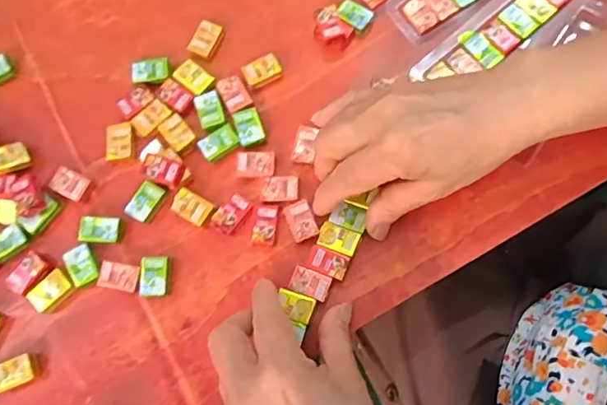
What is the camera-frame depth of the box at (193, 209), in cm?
32.7
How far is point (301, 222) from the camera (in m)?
0.32
